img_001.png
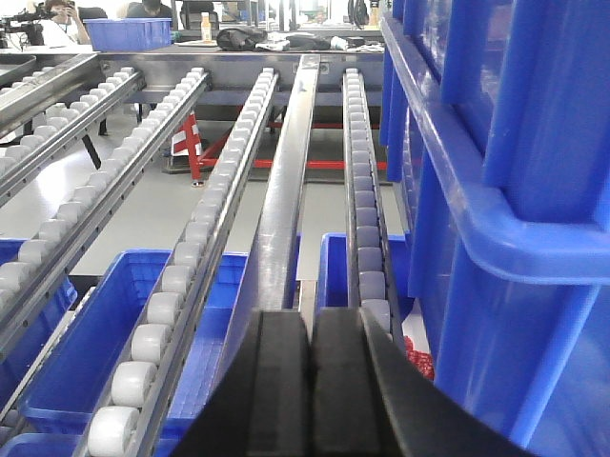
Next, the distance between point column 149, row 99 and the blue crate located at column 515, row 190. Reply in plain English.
Around 39 inches.
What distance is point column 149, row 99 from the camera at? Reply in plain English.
Looks like 41 inches.
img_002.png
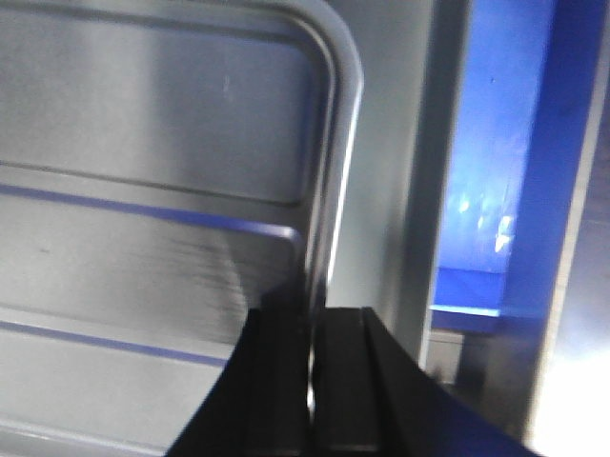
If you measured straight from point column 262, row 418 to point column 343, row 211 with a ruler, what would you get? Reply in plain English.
3 inches
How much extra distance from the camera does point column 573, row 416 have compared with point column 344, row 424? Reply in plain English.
About 4 inches further away.
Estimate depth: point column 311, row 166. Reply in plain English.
5 inches from the camera.
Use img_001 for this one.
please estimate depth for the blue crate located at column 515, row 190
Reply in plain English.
Somewhere near 7 inches.
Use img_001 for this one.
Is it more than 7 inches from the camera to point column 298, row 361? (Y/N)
N
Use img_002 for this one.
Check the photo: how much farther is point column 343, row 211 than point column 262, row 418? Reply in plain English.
Something like 3 inches.
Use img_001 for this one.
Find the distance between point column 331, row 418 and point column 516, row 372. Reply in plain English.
Best guess: 7 inches.
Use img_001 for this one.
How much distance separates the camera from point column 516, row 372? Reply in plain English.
Point column 516, row 372 sits about 8 inches away.
